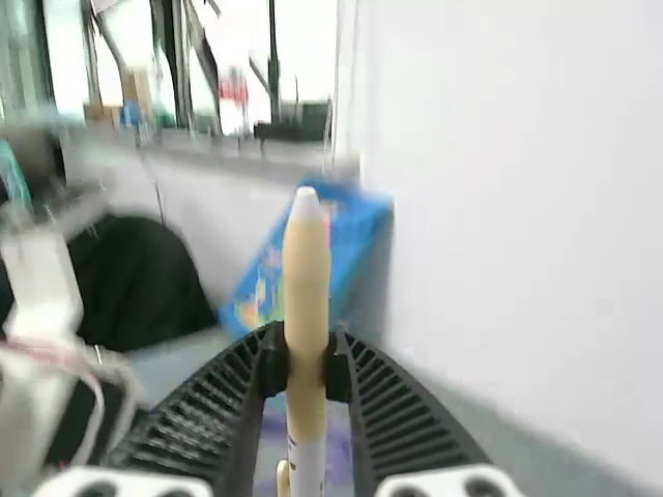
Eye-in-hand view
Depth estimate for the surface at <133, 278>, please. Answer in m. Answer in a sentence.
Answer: The distance between the lens and the surface at <133, 278> is 0.941 m.
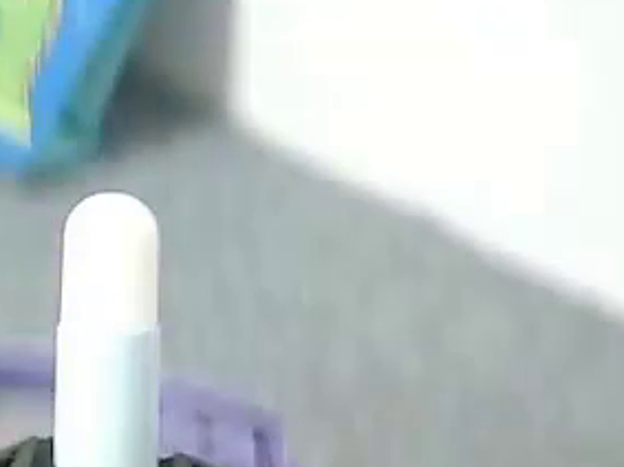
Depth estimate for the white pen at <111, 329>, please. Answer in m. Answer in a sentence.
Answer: The distance between the lens and the white pen at <111, 329> is 0.115 m.
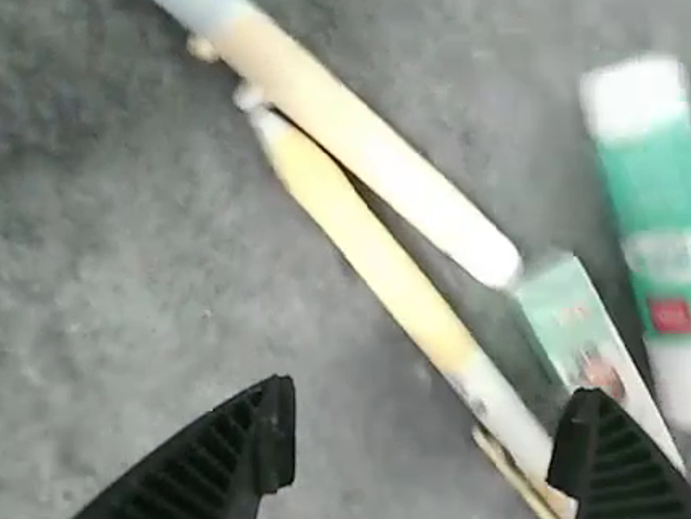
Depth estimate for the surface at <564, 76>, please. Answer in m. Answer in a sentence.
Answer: The distance between the lens and the surface at <564, 76> is 0.168 m.
